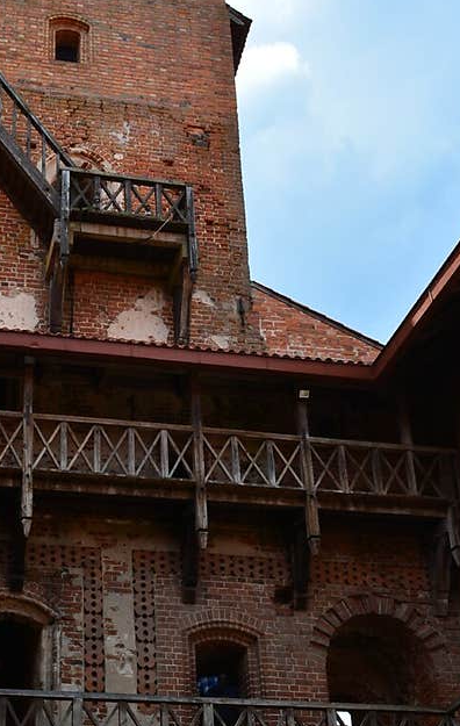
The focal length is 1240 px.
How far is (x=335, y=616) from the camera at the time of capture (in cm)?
1468

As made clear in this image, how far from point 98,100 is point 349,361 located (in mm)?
7155

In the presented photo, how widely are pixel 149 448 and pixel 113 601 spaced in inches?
71.6

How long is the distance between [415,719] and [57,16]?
13129 mm

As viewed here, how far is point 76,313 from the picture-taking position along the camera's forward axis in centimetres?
1719

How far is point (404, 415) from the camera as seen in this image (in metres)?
15.8

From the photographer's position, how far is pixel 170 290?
17.8m

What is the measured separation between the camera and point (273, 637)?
47.0 ft

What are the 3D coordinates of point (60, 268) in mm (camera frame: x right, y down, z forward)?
(-2297, -1274, 16900)

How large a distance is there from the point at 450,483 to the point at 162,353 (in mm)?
3866

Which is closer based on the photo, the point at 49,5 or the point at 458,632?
the point at 458,632

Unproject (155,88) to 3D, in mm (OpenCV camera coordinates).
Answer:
(-1267, -4538, 21115)

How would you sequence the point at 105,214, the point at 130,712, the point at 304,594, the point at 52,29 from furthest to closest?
the point at 52,29
the point at 105,214
the point at 304,594
the point at 130,712

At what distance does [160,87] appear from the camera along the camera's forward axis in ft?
69.5

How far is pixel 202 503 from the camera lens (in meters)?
14.1

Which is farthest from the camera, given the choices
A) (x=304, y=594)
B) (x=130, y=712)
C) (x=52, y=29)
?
(x=52, y=29)

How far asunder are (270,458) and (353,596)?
196cm

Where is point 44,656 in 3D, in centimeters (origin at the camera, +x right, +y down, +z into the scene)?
(-206, 328, 1354)

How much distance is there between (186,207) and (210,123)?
383 centimetres

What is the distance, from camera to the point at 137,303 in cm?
1759

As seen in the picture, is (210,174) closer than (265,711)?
No

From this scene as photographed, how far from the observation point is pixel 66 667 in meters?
13.4

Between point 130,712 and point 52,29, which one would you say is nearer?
point 130,712
